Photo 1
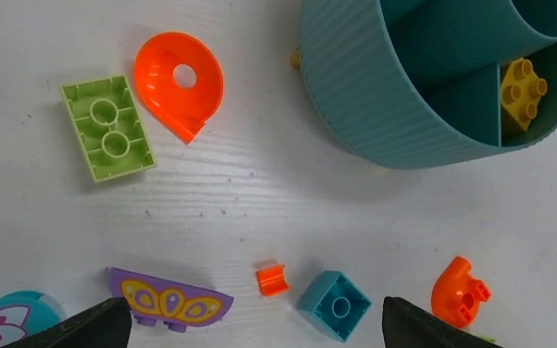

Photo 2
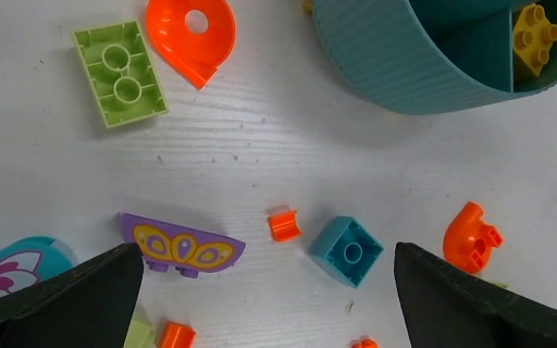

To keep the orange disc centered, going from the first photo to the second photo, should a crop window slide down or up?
up
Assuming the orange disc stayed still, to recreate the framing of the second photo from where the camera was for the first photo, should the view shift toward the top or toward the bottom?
toward the bottom
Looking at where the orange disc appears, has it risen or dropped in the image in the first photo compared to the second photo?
dropped
